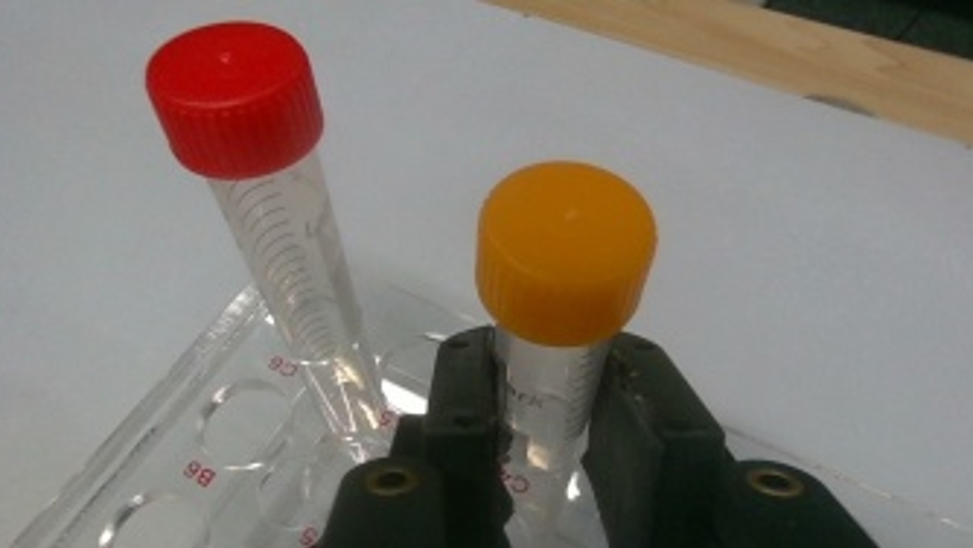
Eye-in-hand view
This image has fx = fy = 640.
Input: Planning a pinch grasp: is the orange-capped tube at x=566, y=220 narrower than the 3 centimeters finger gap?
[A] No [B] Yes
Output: B
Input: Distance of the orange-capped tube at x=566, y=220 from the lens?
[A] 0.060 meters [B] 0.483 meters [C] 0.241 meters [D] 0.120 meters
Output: A
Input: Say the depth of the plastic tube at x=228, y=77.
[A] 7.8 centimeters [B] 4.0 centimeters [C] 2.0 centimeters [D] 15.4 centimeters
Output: A
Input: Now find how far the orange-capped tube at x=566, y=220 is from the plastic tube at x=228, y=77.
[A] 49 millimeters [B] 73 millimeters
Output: A
